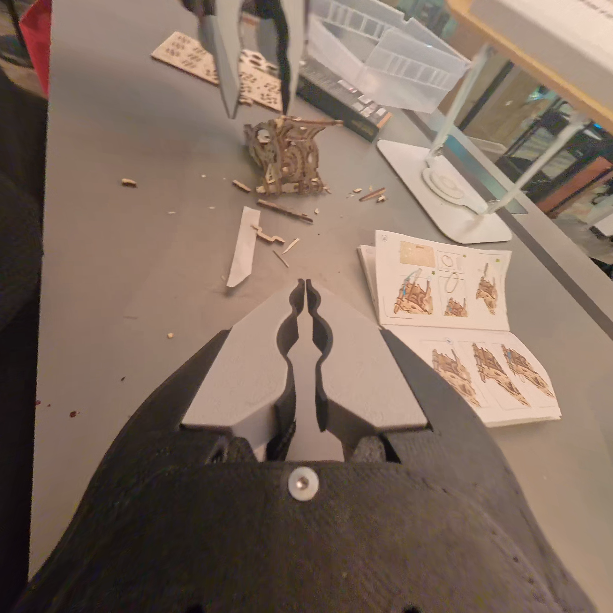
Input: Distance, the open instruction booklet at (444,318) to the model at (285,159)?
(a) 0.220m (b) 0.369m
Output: a
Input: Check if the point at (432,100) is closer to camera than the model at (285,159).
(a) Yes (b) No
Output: b
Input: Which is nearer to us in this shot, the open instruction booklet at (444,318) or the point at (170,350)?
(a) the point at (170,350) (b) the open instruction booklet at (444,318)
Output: a
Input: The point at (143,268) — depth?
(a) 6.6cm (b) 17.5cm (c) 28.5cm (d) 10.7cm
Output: b
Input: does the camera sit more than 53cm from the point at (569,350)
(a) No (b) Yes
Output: a
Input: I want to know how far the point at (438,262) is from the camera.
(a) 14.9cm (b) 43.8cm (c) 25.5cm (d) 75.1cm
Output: c
